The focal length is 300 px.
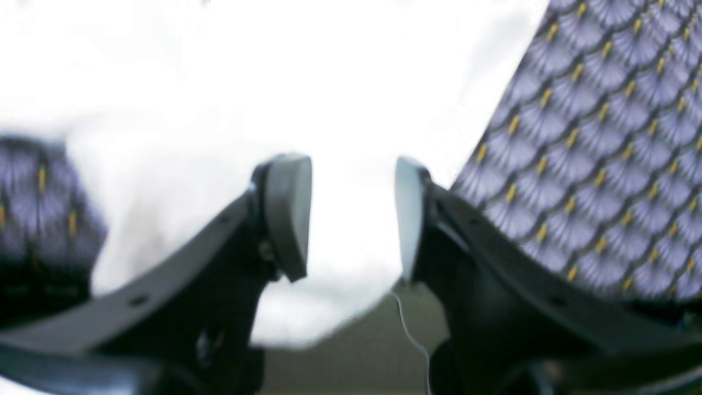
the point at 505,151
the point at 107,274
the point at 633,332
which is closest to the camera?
the point at 633,332

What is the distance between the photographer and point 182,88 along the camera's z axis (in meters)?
0.155

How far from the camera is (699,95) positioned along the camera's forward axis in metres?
0.188

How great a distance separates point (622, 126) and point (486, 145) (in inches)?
3.59

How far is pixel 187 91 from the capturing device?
0.156 meters

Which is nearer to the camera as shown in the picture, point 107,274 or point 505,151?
point 107,274

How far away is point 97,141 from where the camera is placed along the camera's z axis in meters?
0.148

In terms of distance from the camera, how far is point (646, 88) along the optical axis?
0.186 metres

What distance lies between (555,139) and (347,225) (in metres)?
0.135

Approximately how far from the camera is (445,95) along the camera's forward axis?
17.4 cm

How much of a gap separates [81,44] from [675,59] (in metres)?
0.345

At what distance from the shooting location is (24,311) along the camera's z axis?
5.88 inches

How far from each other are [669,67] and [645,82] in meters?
0.021

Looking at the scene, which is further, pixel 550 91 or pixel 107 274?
pixel 550 91

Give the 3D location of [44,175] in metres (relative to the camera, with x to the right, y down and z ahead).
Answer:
(-0.152, -0.011, 0.147)

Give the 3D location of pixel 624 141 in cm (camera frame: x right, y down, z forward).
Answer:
(16.9, -3.5, 18.4)

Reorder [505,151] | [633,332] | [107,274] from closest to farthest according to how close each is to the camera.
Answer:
[633,332]
[107,274]
[505,151]

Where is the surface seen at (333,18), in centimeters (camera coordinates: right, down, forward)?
(-1.0, -10.0, 16.6)

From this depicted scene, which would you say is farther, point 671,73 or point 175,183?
point 671,73

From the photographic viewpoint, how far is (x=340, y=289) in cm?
16.6

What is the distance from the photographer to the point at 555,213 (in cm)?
17.8

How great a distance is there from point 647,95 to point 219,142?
25.9 cm

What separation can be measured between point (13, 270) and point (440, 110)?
0.782ft
